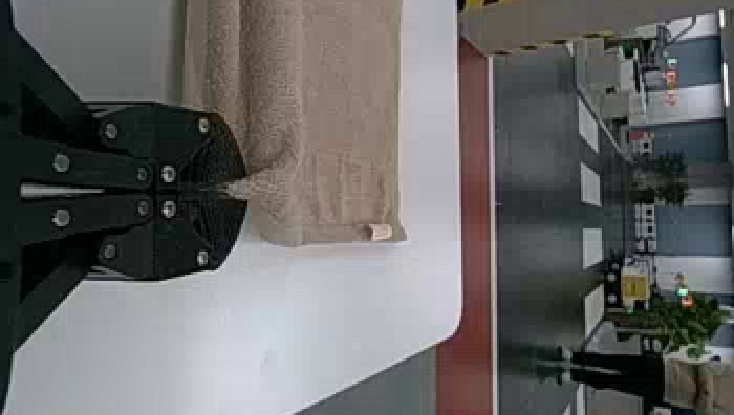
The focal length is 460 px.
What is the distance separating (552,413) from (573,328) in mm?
1317

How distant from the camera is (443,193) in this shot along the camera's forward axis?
0.544 m

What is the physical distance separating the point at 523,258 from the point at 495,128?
1159mm

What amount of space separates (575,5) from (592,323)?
556.8 centimetres

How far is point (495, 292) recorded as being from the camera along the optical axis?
10.113 feet

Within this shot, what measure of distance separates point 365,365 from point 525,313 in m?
3.577

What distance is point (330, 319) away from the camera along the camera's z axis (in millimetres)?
370

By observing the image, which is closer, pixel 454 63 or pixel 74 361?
pixel 74 361

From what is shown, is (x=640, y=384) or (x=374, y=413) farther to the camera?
(x=640, y=384)

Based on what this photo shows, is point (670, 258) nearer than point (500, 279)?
No

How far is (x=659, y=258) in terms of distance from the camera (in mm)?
13027

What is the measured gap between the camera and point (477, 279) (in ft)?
9.147

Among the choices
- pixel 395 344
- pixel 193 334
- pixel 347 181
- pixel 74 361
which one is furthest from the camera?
pixel 395 344

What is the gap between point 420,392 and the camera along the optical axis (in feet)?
7.029

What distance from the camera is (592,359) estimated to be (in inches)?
177.20

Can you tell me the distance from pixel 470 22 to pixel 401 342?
2.418m

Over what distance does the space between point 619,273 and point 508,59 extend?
626.5 centimetres

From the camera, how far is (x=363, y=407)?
177.0cm

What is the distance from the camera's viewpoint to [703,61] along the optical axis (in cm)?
1165.6

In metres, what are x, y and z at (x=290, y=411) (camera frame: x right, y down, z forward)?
(-0.053, 0.144, 0.330)

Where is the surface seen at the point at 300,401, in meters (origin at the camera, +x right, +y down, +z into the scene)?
(-0.047, 0.140, 0.338)

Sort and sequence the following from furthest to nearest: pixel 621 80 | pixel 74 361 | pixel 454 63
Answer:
1. pixel 621 80
2. pixel 454 63
3. pixel 74 361

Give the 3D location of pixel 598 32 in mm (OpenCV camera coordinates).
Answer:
(1345, -1015, 2493)
